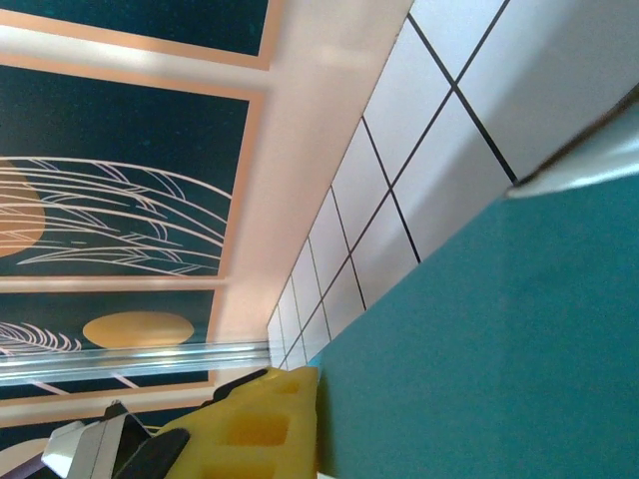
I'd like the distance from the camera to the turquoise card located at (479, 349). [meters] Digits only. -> 0.046
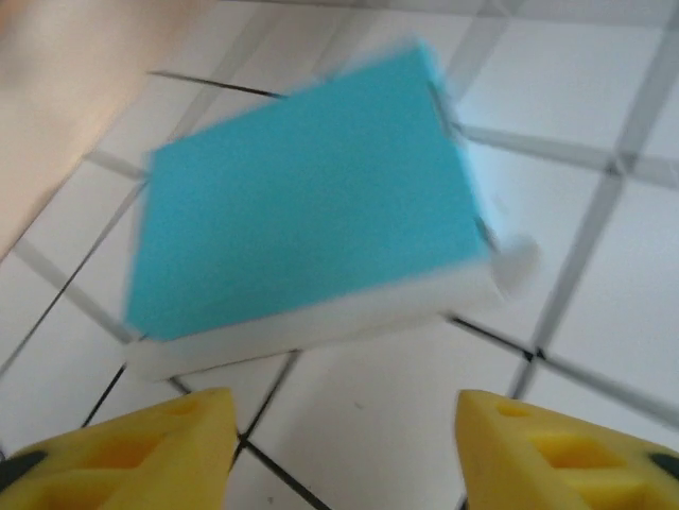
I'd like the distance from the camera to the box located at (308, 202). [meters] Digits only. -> 0.219
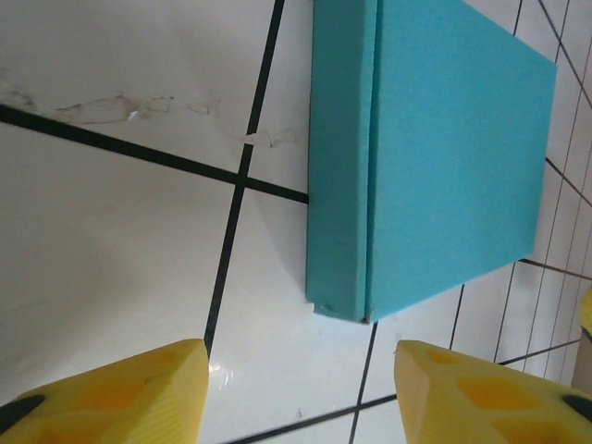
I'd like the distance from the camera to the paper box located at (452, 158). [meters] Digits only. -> 0.164
